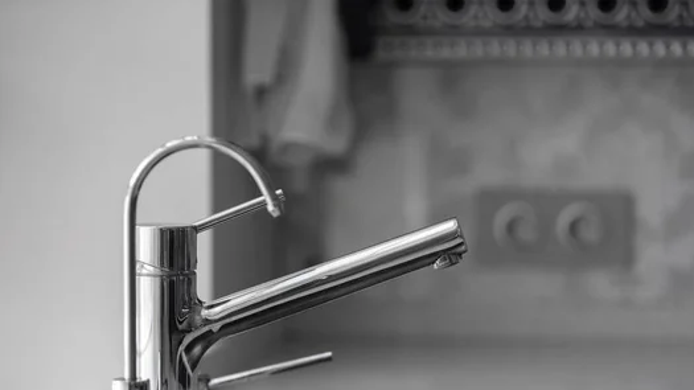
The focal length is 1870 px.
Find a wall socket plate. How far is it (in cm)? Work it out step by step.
Position in the image: (554, 228)
Edge pixels: (476, 226), (635, 229)
Apparent size = √((635 − 476)² + (229 − 226)²) = 159 px
Physical size ≈ 17.1 cm
Depth = focal length × physical size ÷ apparent size = 1870 × 17.1 ÷ 159 = 201.1 cm
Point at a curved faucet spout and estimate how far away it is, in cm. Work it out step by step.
Position in the image: (324, 283)
Edge pixels: (187, 339), (462, 233)
Apparent size = √((462 − 187)² + (339 − 233)²) = 295 px
Physical size ≈ 19.9 cm
Depth = focal length × physical size ÷ apparent size = 1870 × 19.9 ÷ 295 = 126.1 cm
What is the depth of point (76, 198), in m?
1.680
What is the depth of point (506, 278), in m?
2.032
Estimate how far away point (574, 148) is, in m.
2.030
